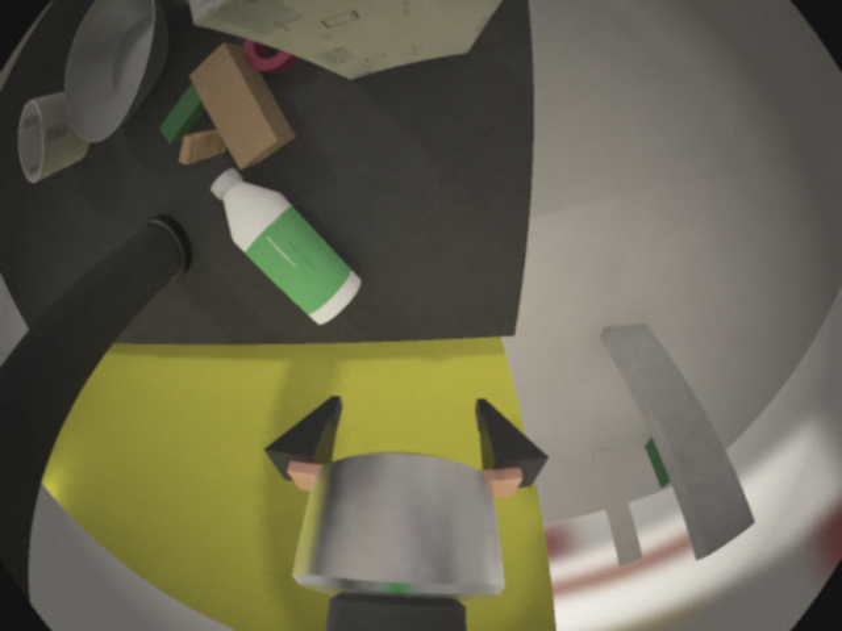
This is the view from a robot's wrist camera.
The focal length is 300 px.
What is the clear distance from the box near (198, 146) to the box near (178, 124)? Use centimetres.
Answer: about 3.3 cm
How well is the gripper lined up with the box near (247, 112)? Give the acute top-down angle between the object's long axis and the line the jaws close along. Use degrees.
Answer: about 66°
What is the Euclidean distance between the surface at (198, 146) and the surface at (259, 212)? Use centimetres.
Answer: about 9.1 cm
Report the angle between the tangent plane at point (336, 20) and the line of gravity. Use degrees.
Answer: about 0°
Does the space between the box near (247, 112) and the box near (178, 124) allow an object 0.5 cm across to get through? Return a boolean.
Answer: true
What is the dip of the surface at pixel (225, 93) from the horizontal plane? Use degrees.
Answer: about 0°
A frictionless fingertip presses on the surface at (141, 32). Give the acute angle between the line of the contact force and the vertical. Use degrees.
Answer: about 0°
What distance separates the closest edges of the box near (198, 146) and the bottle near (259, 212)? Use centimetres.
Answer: about 2.9 cm
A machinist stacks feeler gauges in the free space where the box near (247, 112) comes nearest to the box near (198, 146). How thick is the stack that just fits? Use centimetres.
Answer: about 1.1 cm
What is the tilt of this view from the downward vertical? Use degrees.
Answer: about 37°
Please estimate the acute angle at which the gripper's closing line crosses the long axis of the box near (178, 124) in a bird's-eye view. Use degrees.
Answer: about 31°
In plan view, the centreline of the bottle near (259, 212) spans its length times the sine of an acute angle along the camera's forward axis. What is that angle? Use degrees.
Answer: about 54°
